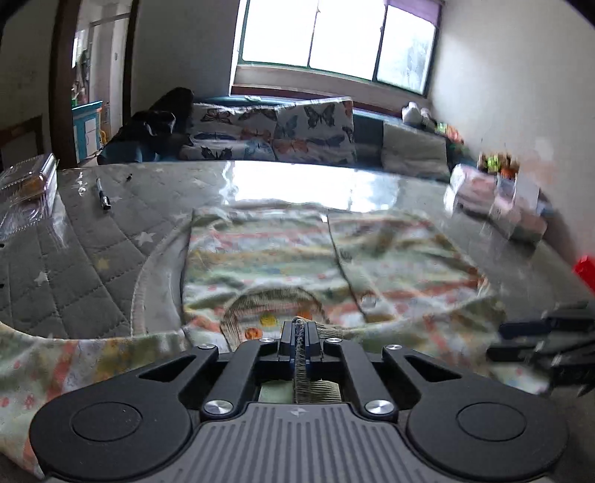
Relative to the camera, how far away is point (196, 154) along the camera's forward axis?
59.24 inches

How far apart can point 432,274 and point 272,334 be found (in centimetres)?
19.5

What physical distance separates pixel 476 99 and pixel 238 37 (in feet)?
7.031

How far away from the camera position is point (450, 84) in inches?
82.71

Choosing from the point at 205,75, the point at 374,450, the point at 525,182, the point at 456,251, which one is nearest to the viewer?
the point at 374,450

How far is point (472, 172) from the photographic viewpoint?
23.03 inches

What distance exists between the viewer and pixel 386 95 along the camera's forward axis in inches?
93.63

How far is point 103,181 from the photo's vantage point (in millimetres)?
391

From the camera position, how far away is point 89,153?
96.31 inches

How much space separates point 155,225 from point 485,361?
14.55 inches

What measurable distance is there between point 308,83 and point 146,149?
5.748 feet

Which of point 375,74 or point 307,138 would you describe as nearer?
point 307,138

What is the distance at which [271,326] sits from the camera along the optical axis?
0.206 m

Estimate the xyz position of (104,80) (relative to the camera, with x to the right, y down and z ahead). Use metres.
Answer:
(-2.827, -2.618, 2.576)

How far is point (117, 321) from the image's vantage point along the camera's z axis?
18.1 centimetres

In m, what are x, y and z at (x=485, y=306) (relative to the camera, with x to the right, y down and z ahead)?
(0.188, 0.046, 0.233)

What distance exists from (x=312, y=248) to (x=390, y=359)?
0.217m

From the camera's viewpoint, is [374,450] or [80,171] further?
[80,171]

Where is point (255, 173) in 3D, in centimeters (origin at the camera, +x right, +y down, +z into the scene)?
(-7.9, -15.7, 47.3)

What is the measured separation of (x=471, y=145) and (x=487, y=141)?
0.694 feet

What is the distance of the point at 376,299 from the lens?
0.240m

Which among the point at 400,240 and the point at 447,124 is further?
the point at 447,124

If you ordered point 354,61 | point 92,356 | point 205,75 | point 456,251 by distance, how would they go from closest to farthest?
1. point 92,356
2. point 456,251
3. point 205,75
4. point 354,61
